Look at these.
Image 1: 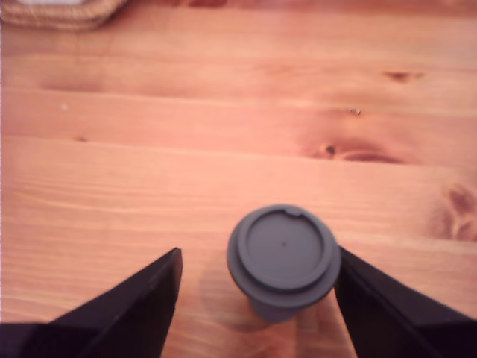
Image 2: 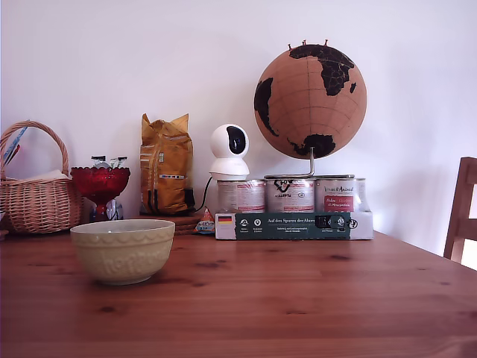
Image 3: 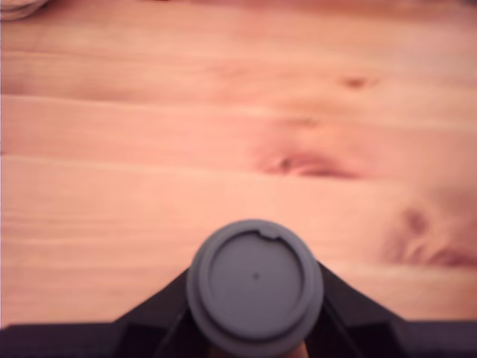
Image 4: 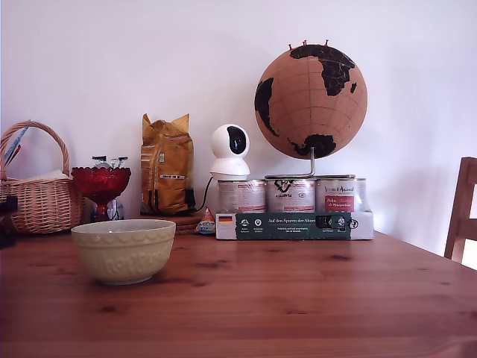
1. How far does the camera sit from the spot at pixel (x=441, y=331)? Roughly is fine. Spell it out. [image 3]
five centimetres
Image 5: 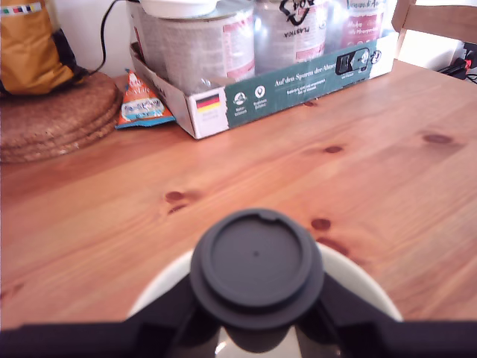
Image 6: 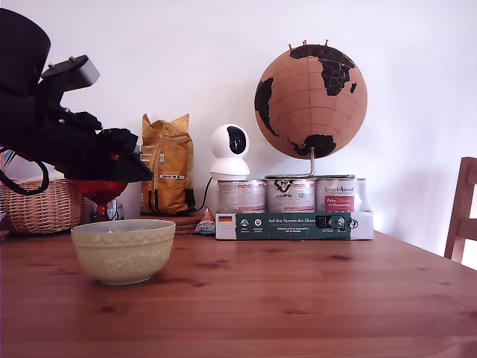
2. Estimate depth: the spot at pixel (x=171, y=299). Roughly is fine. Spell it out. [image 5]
nine centimetres
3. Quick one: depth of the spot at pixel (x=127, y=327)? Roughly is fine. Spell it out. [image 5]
six centimetres
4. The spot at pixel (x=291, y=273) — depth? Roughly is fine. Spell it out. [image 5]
eight centimetres
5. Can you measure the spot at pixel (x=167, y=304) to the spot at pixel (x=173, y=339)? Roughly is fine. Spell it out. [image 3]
one centimetre
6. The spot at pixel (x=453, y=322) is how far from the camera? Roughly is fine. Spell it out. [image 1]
seven centimetres
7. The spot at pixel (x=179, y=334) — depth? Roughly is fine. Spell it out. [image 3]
eight centimetres
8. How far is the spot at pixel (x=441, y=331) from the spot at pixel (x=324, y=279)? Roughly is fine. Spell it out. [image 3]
five centimetres
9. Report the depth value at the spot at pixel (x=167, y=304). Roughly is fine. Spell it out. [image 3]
nine centimetres
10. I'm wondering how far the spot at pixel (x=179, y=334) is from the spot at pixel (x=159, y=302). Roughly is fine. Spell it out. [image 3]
one centimetre
